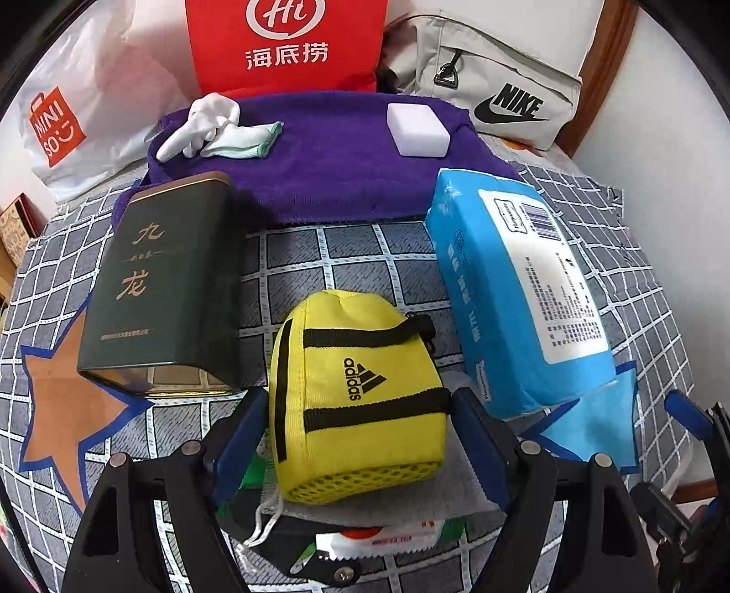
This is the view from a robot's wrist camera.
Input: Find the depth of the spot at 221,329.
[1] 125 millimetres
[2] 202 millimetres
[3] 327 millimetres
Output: 1
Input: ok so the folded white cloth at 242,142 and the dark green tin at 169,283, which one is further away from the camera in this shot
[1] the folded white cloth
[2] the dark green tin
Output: 1
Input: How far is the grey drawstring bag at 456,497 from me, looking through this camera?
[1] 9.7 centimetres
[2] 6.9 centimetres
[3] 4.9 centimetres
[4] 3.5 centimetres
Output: 1
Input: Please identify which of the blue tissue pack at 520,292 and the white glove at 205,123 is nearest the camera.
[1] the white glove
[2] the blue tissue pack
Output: 2
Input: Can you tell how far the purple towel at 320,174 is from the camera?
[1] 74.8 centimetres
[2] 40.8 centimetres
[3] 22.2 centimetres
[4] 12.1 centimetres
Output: 3
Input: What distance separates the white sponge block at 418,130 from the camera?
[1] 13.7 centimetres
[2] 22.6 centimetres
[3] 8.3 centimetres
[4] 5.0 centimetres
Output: 2
